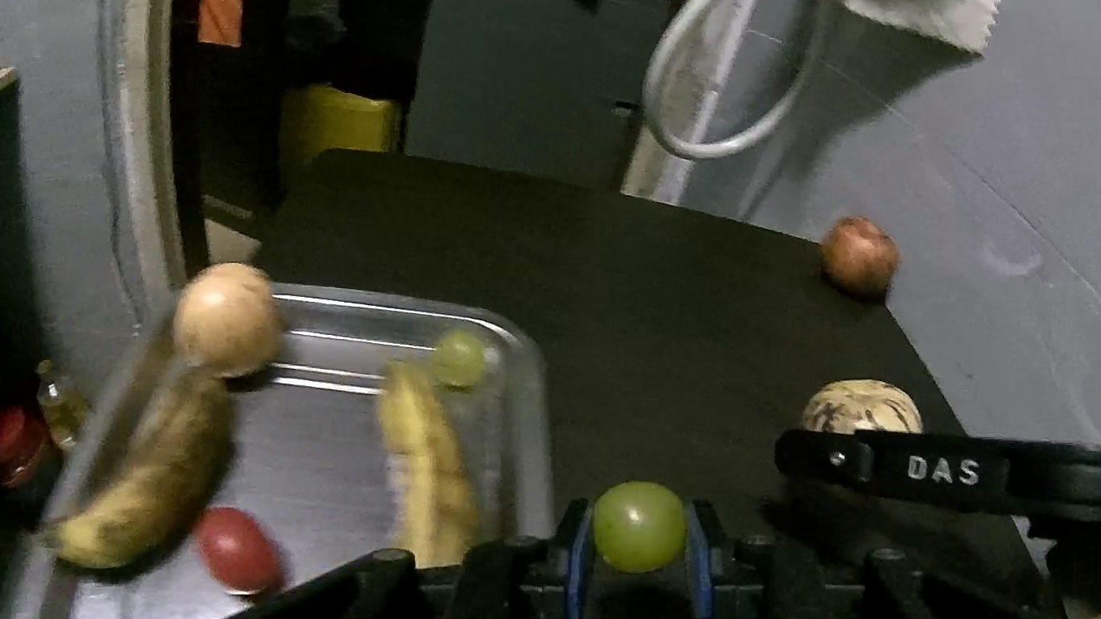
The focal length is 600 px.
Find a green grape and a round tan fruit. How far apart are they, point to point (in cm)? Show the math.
Green grape: pixel (639, 527), depth ≈ 14.6 cm
Round tan fruit: pixel (226, 318), depth ≈ 21.0 cm
Gap across the image ≈ 18.5 cm
Depth gap = 21.0 − 14.6 = 6.4 cm
Straight-line distance = √(gap across the image² + depth gap²) = √(18.5² + 6.4²) = 19.6 cm
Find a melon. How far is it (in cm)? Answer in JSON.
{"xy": [864, 409], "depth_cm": 21.3}
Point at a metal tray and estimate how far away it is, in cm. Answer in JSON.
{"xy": [391, 302], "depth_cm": 28.3}
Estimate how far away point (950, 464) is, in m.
0.131
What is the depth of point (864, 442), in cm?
15.6
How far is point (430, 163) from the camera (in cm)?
42.8
